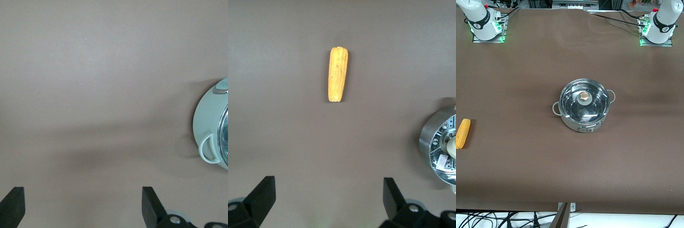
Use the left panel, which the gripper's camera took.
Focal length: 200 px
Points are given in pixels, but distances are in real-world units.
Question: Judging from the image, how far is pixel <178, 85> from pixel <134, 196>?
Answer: 34.4 cm

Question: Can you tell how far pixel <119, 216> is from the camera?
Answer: 60.1 cm

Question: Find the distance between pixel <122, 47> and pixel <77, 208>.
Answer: 48.0 cm

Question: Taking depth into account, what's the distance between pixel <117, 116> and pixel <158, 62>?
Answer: 18.1 cm

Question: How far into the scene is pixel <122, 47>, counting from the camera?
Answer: 52.7 cm

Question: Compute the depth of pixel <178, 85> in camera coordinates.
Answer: 55.6 cm

